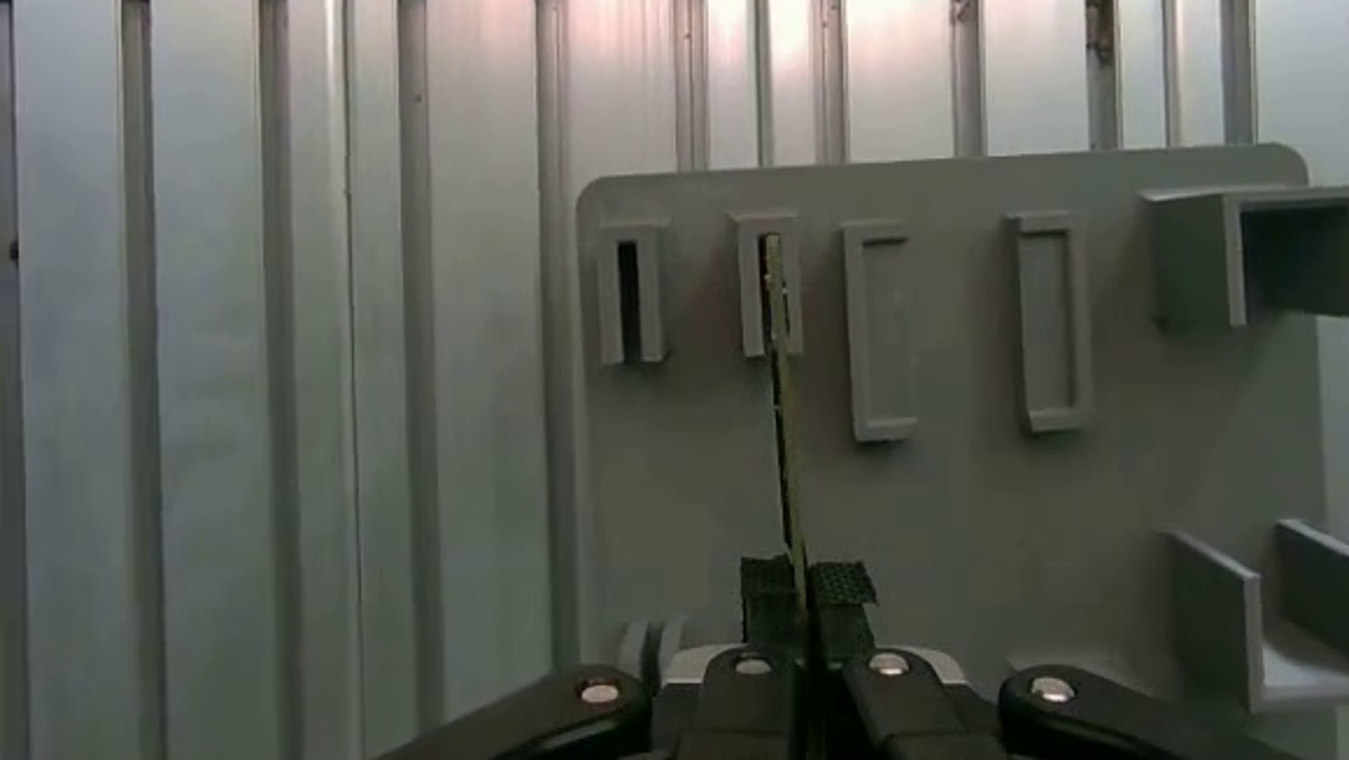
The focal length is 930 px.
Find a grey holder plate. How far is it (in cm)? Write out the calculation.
Pixel: (1063, 476)
Edges: (591, 451), (1320, 426)
Size in the image = sqrt((1320 - 591)^2 + (451 - 426)^2) = 729 px
Physical size: about 20.6 cm
Distance from the camera = focal length * physical size / size in the image = 930 * 20.6 / 729 = 26.3 cm
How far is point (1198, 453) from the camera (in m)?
0.258
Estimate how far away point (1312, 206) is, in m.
0.222
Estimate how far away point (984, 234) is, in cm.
25.7
